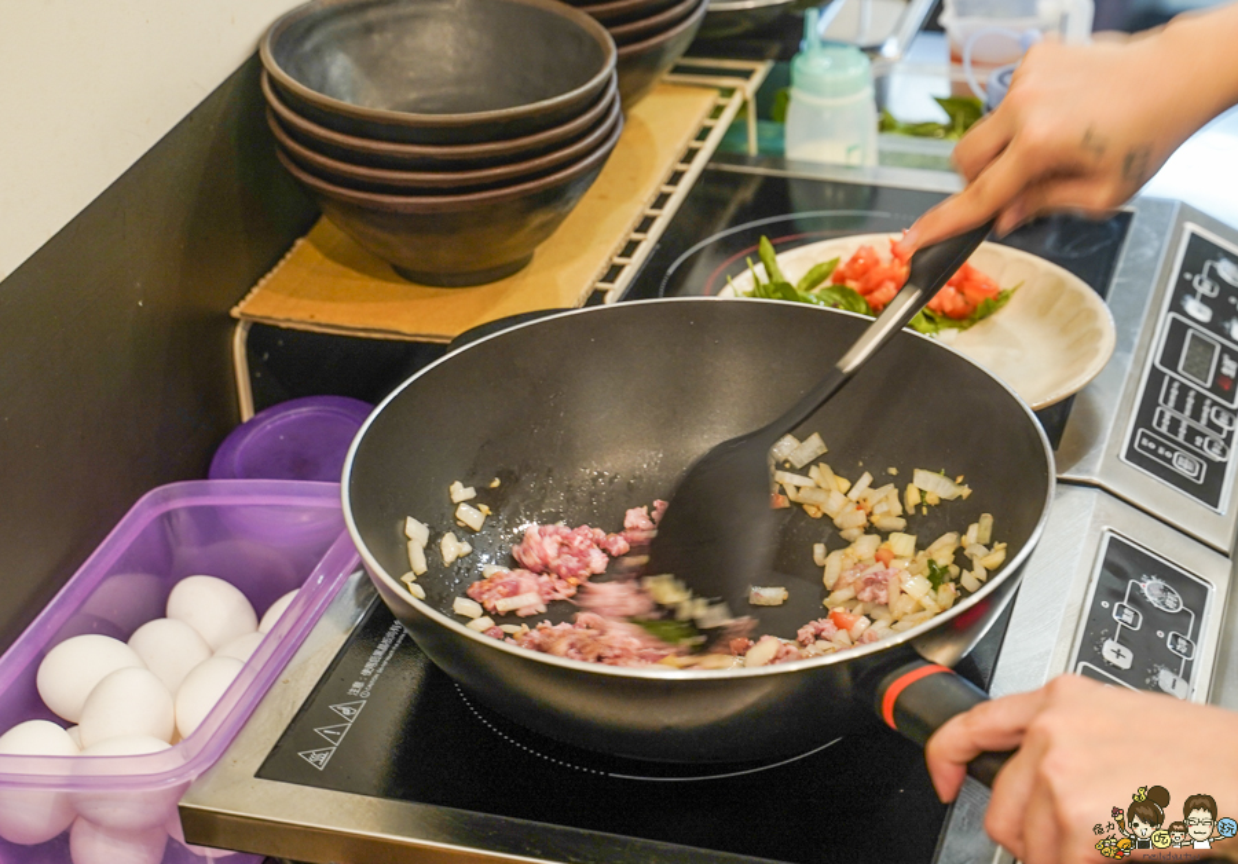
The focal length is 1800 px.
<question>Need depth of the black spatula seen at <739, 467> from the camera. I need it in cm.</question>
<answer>83.2 centimetres</answer>
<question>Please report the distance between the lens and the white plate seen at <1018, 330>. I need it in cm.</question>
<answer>97.6 centimetres</answer>
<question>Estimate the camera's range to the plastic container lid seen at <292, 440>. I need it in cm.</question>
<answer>96.3 centimetres</answer>
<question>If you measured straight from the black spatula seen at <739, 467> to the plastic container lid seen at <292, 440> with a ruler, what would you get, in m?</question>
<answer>0.265 metres</answer>
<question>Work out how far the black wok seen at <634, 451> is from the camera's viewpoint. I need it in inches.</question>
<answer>35.4 inches</answer>
